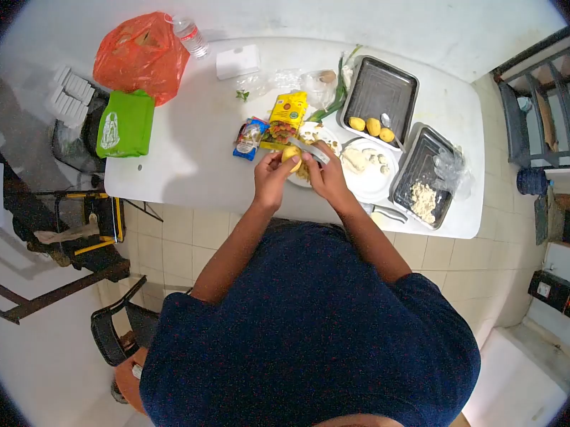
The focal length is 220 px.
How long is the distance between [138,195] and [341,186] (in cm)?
84.8

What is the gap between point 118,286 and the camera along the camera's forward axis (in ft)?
5.185

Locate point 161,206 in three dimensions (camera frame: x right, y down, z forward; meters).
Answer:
(-0.963, -0.055, 1.518)

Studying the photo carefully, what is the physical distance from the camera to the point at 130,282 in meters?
1.591

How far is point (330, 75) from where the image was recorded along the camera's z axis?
2.116 ft

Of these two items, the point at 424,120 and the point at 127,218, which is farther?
the point at 127,218

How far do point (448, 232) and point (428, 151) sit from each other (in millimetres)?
324

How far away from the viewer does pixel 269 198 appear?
0.445 meters

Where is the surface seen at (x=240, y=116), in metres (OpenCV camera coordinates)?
(-0.167, -0.357, 0.745)

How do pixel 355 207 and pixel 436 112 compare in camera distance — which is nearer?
pixel 355 207

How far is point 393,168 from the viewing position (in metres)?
0.693

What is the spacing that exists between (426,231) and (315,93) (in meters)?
0.645

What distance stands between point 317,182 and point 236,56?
662 mm

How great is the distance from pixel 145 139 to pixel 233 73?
440 millimetres

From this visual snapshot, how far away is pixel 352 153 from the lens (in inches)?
27.13

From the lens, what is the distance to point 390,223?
70.2 cm

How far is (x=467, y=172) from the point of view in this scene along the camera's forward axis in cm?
62.6

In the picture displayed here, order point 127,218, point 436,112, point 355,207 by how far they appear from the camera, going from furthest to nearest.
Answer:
point 127,218 → point 436,112 → point 355,207

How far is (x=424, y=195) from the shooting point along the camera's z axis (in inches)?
26.95

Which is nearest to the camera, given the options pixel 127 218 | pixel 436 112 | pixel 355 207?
pixel 355 207

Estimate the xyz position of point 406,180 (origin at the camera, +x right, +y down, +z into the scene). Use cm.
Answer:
(44.0, -12.1, 70.5)

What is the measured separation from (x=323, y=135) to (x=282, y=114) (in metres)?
0.159

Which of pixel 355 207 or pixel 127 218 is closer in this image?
pixel 355 207
